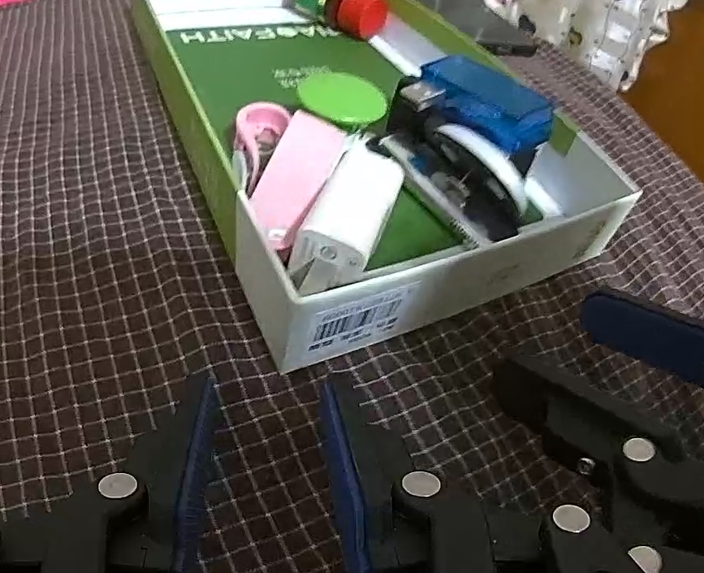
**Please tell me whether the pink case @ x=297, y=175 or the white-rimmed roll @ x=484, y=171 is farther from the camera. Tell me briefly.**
That would be the white-rimmed roll.

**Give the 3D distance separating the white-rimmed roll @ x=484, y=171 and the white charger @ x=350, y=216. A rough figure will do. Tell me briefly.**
It comes to 60 millimetres.

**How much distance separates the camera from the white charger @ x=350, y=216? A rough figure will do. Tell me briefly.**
Maybe 129 millimetres.

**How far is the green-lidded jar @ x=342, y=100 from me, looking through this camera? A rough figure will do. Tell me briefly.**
168 millimetres.

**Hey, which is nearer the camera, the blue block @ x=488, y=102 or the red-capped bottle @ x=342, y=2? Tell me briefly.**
It's the blue block.

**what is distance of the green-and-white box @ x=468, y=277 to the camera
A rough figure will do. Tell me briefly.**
139 millimetres from the camera.

